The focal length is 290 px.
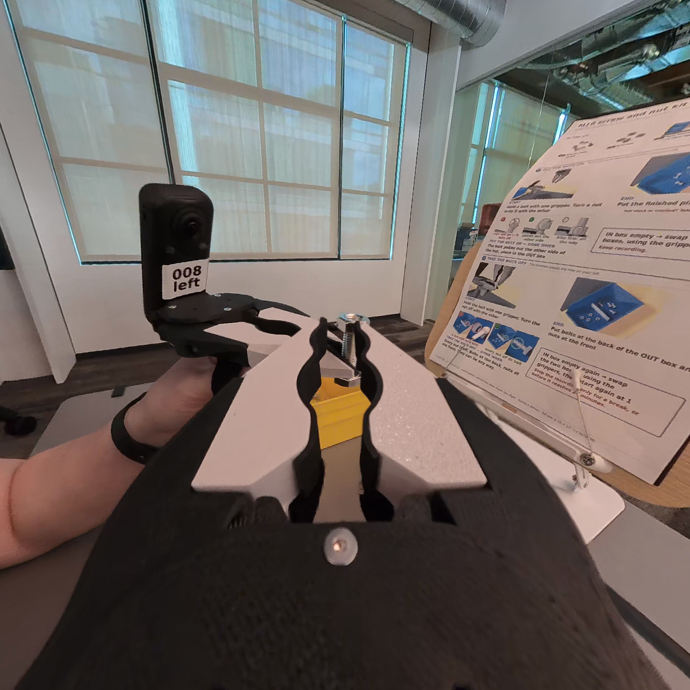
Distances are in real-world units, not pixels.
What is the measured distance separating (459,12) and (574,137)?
299.5 centimetres

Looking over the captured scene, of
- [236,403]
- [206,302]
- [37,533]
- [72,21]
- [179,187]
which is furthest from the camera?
[72,21]

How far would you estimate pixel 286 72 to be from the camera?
247.6 cm

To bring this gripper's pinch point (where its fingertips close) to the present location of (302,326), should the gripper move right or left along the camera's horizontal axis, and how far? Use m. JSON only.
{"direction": "left", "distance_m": 0.029}

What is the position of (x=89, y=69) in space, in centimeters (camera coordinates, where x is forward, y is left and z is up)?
(193.7, 170.8, 184.3)

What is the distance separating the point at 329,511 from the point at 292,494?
0.354 meters

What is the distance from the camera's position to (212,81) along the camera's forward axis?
89.07 inches

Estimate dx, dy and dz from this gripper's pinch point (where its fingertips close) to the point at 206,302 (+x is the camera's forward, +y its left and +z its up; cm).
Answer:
(7.7, 10.8, 1.9)

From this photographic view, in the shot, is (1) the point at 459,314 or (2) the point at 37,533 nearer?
(2) the point at 37,533

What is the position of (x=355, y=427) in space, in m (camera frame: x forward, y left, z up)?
(0.499, -0.019, -0.142)

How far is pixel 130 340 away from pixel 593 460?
10.076 feet

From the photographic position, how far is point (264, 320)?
0.212 meters

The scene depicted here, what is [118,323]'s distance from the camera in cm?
243.0

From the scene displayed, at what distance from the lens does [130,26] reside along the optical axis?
1.962 metres

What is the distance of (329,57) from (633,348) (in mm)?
3488

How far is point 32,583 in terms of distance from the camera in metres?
0.292

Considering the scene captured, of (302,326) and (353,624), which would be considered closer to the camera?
(353,624)

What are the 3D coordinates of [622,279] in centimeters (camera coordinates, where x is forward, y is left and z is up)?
(30.4, -29.2, 6.8)

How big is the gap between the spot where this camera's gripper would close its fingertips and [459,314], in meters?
0.360

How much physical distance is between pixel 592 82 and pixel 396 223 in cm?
255.3

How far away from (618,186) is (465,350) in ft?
0.831

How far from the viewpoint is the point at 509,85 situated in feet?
11.672

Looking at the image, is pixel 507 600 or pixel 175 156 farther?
pixel 175 156

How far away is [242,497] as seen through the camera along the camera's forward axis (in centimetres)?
6.2

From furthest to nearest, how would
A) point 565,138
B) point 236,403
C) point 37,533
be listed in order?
point 565,138 > point 37,533 > point 236,403

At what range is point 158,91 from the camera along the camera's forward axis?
2130mm

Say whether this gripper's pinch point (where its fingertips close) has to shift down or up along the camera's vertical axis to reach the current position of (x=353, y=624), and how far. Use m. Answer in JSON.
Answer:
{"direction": "down", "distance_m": 0.055}
